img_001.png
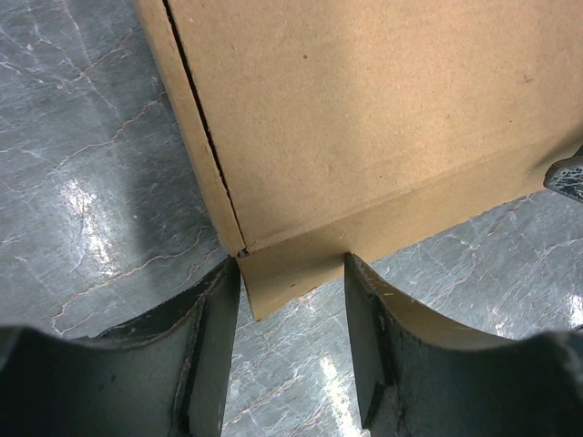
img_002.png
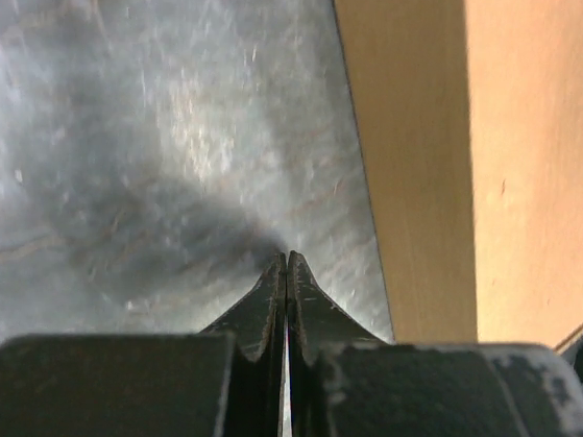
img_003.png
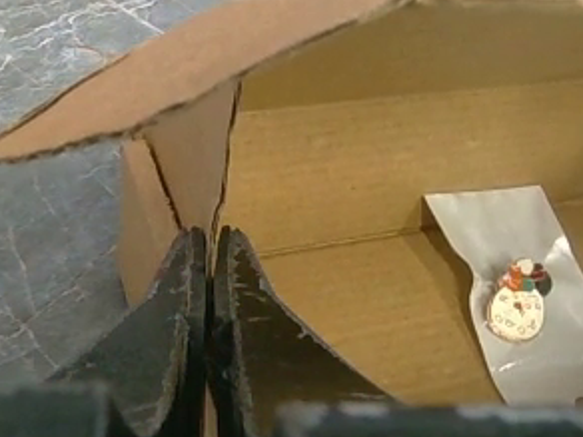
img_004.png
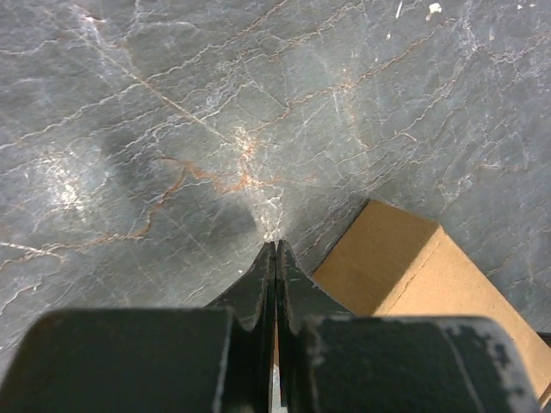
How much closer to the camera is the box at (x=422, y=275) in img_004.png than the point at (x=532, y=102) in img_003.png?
8.2 cm.
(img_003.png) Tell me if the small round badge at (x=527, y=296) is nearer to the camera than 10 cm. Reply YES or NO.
NO.
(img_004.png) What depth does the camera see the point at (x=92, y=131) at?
12.8 cm.
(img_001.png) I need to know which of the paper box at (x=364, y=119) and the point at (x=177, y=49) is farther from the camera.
The paper box at (x=364, y=119).
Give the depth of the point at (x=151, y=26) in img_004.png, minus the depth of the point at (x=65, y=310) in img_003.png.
-8.0 cm.
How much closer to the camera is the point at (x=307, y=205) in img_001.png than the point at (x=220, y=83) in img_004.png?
2.3 cm.
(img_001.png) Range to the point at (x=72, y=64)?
13.0 cm.
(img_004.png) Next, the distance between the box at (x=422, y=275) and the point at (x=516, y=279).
17.7 cm.
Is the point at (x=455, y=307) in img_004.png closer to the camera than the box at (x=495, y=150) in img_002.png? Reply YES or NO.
NO.
